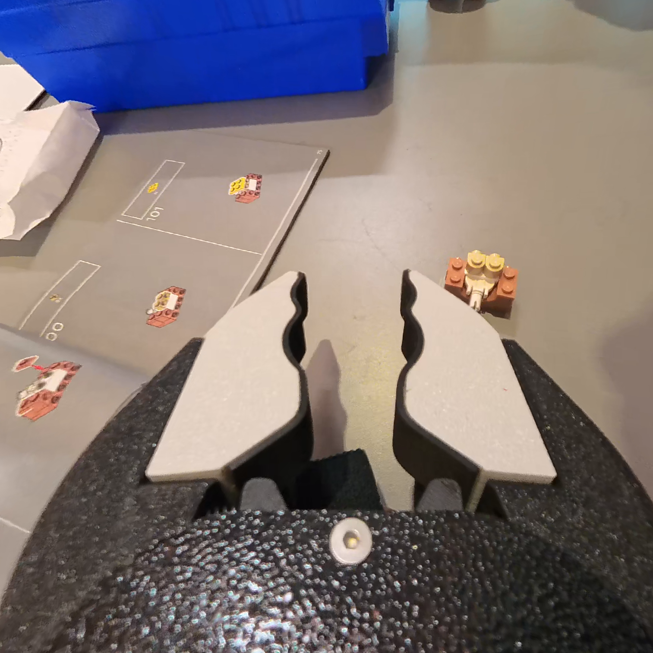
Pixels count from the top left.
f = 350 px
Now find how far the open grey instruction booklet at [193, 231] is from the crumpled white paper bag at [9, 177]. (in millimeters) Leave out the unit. 134
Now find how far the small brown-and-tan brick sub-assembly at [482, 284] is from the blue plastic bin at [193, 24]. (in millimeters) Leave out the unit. 253
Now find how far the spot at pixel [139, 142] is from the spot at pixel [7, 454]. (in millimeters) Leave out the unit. 239
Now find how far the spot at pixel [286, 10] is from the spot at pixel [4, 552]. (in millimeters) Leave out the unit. 302
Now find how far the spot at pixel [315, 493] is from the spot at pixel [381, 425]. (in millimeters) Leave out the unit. 39
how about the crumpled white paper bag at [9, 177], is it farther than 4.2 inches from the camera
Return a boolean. true
